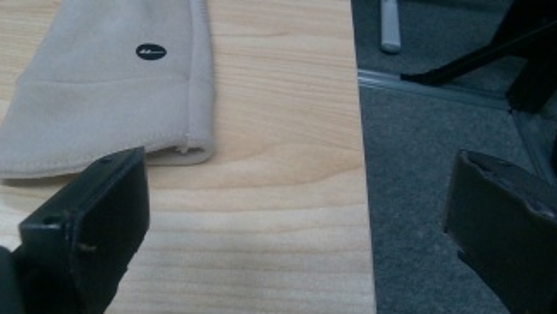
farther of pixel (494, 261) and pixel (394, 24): pixel (394, 24)
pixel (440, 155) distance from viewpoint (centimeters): 108.6
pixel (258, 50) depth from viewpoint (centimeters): 21.8
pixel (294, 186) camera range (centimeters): 15.4
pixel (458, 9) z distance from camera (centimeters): 171.8
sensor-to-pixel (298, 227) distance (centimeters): 14.1
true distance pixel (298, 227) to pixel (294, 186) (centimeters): 2.0
